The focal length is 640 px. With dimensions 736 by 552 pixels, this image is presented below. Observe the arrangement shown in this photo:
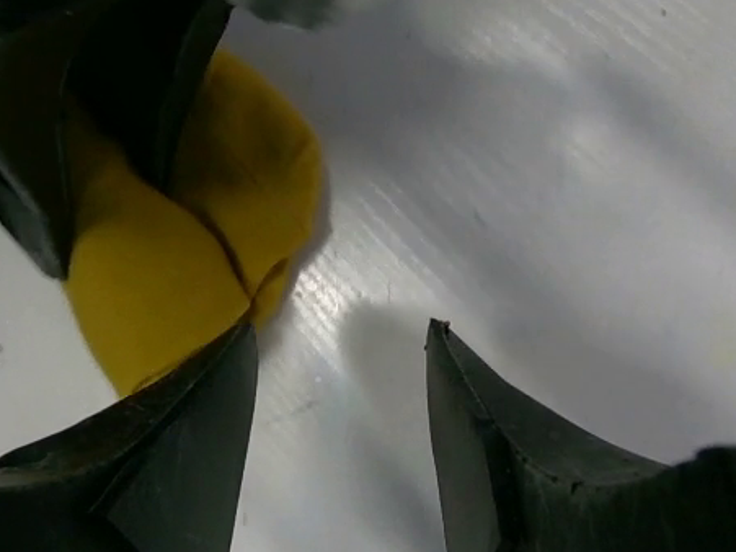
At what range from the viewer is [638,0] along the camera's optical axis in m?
0.163

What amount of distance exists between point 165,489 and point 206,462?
2.0 centimetres

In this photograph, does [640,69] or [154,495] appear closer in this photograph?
[154,495]

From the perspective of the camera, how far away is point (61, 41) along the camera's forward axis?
0.099 metres

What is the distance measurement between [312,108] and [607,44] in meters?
0.082

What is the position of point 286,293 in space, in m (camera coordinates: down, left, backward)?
(0.005, 0.024, -0.188)

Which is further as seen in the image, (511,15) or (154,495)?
(511,15)

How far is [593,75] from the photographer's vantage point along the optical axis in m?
0.166

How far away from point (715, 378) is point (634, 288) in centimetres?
2.9

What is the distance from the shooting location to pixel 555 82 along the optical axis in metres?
0.168

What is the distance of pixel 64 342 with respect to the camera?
0.209 metres

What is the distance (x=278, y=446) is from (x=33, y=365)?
0.091 m

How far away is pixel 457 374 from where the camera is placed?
0.110 metres

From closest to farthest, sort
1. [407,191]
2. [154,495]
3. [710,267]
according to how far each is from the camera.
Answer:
[154,495]
[710,267]
[407,191]

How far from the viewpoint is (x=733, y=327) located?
0.157m

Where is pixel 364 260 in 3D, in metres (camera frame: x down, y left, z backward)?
(-0.004, 0.001, -0.182)

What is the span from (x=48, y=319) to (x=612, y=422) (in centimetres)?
17.6

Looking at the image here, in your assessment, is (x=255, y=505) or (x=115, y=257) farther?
(x=255, y=505)

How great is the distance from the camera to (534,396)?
17.0 centimetres

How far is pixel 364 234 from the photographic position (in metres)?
0.182

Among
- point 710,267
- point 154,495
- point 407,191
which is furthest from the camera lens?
point 407,191

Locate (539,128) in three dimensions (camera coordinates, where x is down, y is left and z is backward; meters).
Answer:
(-0.039, -0.045, -0.169)

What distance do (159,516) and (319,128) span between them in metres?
0.128
